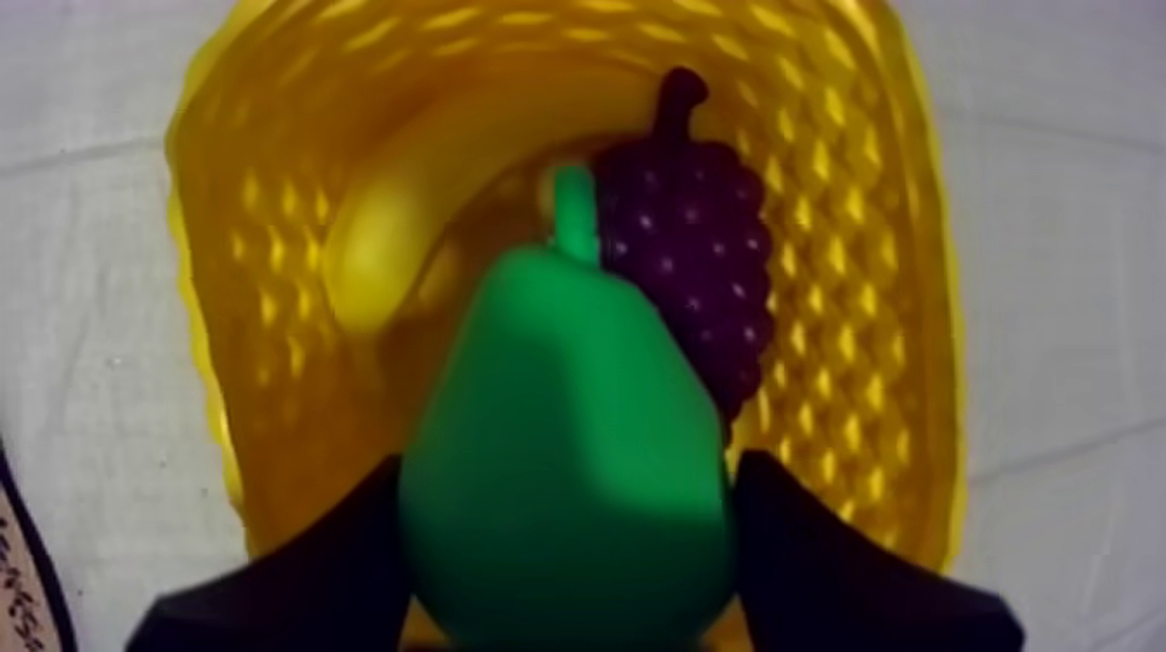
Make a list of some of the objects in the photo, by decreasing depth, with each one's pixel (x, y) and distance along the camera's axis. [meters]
- purple toy grapes: [681, 221], 0.192 m
- yellow toy banana: [393, 217], 0.189 m
- yellow plastic basket: [290, 103], 0.147 m

